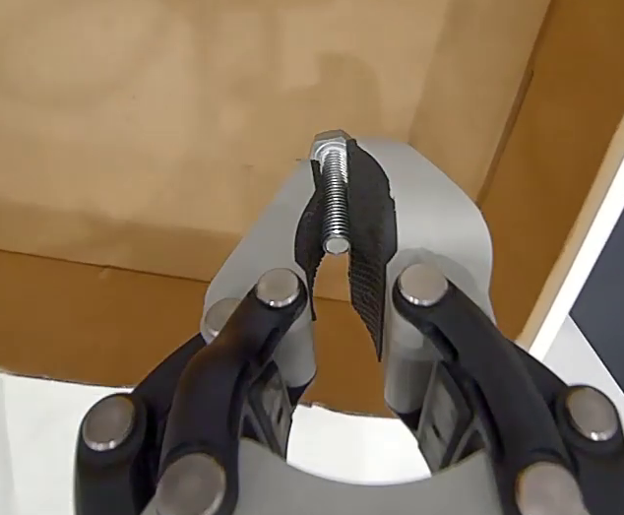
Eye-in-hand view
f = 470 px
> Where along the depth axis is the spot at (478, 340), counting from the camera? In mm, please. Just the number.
78
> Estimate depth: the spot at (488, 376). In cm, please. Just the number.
7.3
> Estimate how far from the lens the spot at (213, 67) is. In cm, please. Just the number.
18.1
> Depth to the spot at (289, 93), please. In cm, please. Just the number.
18.5
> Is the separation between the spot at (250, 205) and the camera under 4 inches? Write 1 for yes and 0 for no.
0
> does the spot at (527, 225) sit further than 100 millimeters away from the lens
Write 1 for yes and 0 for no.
1
